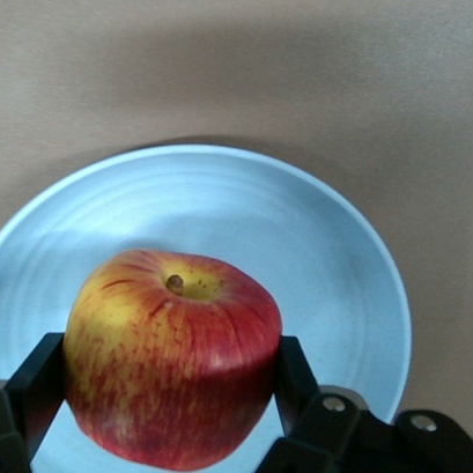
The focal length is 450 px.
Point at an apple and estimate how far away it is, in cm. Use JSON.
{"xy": [174, 352], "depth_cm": 12.5}
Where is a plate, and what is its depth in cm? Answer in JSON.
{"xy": [207, 190], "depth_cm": 18.8}
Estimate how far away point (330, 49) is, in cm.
18.9
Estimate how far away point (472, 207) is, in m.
0.21
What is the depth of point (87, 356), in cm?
13.0
